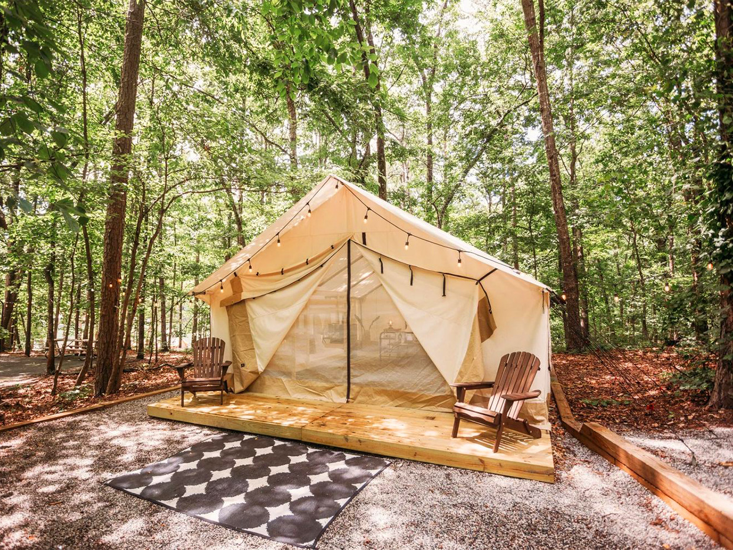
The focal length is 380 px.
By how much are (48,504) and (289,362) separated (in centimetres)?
277

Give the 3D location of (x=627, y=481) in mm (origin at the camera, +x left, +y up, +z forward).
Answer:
(-1939, -1536, 2929)

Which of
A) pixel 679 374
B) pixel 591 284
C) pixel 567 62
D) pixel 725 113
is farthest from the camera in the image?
pixel 591 284

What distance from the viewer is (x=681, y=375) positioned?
453 centimetres

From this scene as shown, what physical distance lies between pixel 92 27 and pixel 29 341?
9.34 meters

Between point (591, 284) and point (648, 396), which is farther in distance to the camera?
point (591, 284)

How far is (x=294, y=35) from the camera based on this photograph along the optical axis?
301cm

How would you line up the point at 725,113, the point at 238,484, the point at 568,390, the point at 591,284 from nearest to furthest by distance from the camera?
the point at 238,484 < the point at 725,113 < the point at 568,390 < the point at 591,284

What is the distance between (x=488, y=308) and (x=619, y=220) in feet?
7.62

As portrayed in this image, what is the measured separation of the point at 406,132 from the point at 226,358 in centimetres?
1352

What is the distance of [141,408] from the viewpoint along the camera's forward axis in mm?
4886

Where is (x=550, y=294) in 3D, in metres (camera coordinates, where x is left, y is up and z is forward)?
(-1.99, -0.21, 4.23)

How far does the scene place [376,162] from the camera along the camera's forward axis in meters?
10.9

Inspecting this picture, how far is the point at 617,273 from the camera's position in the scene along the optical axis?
1479 cm

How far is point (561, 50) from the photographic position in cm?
935

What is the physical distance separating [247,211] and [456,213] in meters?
8.58

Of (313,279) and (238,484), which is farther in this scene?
(313,279)

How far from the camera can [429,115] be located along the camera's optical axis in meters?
12.1

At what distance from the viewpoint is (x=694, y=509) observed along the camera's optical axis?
7.74 feet

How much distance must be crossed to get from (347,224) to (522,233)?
7.67m

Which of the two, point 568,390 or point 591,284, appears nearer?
point 568,390

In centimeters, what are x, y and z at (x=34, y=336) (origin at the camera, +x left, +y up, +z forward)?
(1417, -264, 1588)

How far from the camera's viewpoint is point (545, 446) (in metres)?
3.38
